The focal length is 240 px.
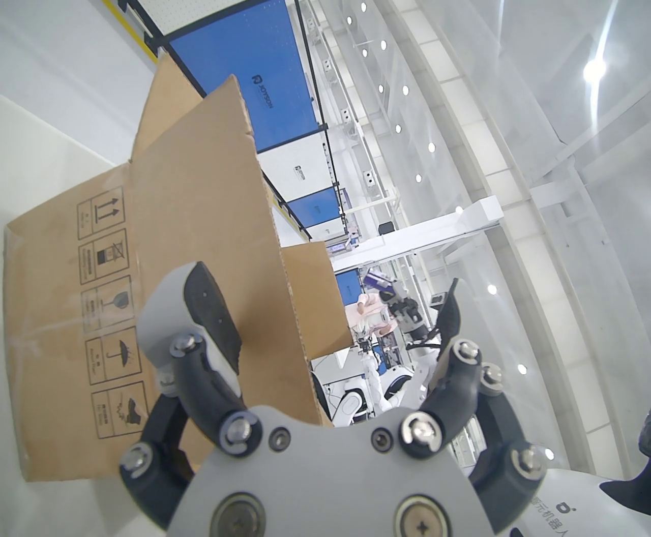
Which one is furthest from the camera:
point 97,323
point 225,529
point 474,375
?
point 97,323

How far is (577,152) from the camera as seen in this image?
4.46 meters

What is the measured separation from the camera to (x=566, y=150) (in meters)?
4.56

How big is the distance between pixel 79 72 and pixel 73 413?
66.77 inches

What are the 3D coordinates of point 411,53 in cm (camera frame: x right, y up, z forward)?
(224.7, 613.8, 659.7)

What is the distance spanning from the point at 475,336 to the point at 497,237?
758.6 cm

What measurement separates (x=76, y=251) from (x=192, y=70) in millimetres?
2644

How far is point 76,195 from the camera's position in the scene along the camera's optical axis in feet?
0.63

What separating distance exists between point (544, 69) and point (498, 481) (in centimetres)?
721.9

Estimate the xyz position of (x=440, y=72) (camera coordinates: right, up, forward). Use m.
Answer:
(2.860, 5.224, 6.191)

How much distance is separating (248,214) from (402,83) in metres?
9.16

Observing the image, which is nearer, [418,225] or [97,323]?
[97,323]

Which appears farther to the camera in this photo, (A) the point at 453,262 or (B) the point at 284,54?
(A) the point at 453,262

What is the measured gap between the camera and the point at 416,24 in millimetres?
6395

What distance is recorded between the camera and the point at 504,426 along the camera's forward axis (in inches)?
2.78

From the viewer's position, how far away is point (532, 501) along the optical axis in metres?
0.32

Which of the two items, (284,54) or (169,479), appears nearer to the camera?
(169,479)

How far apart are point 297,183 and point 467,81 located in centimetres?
586.5

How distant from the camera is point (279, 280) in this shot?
0.14 metres

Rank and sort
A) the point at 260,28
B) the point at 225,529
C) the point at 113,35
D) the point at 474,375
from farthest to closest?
the point at 260,28, the point at 113,35, the point at 474,375, the point at 225,529

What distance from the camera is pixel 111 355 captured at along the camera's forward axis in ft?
0.49

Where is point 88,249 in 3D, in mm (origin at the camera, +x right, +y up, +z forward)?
(-187, 14, 177)

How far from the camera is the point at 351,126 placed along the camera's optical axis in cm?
723.4
